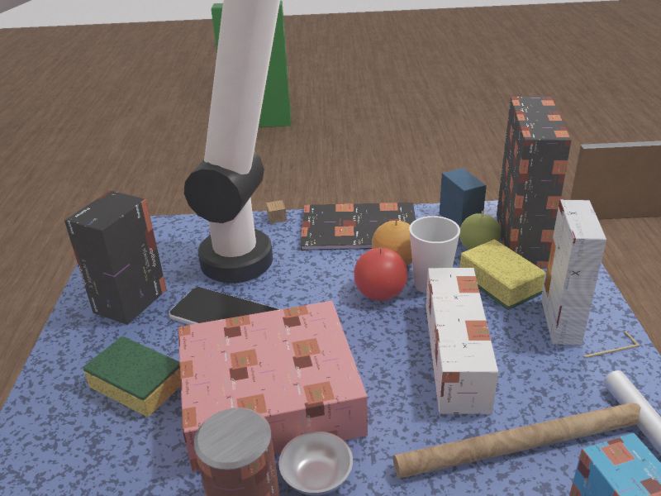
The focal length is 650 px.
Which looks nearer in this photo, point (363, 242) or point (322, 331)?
point (322, 331)

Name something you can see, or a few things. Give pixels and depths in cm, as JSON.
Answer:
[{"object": "block", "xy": [276, 212], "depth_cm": 114.6}, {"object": "box", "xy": [532, 177], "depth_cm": 93.0}, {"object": "sponge", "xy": [504, 274], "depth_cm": 94.0}]

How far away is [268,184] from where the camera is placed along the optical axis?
9.239 ft

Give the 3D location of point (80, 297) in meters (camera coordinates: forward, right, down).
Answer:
(1.000, -0.382, 0.075)

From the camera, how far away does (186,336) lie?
2.681 ft

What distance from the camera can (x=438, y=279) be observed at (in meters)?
0.887

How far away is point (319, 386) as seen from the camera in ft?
2.419

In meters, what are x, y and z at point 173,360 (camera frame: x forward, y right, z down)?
(0.824, -0.198, 0.142)

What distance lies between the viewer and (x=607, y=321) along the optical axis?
2.979ft

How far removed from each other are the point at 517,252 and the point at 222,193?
0.453 metres

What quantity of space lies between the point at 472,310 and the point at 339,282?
9.60 inches

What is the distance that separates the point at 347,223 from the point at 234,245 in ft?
0.725

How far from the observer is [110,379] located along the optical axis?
80.1 centimetres

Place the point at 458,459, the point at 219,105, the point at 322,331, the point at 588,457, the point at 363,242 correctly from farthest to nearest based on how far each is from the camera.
1. the point at 363,242
2. the point at 219,105
3. the point at 322,331
4. the point at 458,459
5. the point at 588,457

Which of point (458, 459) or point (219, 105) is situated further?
point (219, 105)

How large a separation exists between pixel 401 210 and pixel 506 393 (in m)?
0.439

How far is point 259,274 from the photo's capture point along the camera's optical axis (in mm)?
1021

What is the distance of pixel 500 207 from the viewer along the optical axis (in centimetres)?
110.8
